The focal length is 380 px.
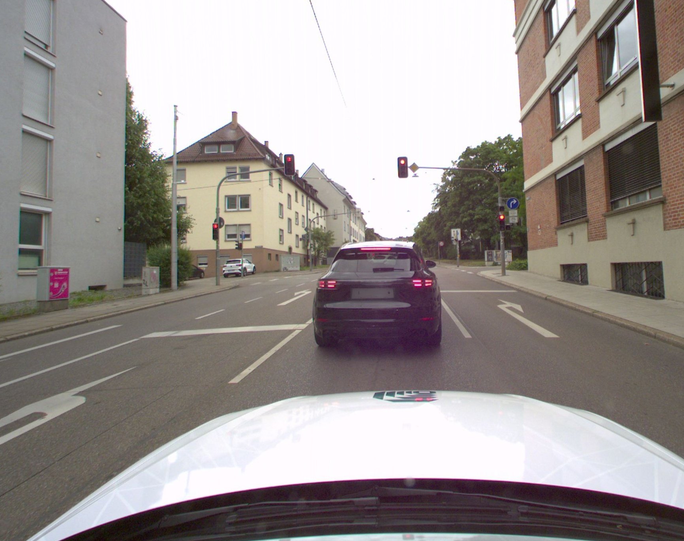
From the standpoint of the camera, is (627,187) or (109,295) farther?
(109,295)

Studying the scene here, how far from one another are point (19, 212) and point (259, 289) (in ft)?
28.0

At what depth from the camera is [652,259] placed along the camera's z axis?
8767mm

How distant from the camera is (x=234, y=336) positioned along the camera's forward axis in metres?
7.58

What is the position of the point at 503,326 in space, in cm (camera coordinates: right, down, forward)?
(318, 108, 722)

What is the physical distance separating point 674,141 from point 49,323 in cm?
1573

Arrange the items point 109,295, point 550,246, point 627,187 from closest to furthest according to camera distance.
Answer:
1. point 627,187
2. point 550,246
3. point 109,295

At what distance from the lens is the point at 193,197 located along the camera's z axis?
40.1m

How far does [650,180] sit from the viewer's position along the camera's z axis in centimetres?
887

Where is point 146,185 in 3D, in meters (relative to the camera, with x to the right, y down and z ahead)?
(-9.61, -4.32, 20.82)

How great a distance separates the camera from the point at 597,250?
37.8 ft

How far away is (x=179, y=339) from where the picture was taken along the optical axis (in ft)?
25.8

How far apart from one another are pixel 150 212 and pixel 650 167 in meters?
21.5

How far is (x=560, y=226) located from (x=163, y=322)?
1385 centimetres

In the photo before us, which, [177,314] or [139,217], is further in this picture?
[139,217]

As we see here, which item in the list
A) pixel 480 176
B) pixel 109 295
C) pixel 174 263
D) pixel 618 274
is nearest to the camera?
pixel 618 274

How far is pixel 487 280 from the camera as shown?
17438mm

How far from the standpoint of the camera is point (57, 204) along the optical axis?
16269 millimetres

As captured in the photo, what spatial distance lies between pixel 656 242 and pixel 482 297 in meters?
4.77

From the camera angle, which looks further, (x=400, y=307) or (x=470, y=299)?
(x=470, y=299)

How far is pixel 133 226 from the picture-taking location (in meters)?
21.4

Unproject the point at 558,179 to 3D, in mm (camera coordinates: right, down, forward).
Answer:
(9017, -3696, 14599)

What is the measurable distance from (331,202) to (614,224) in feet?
200
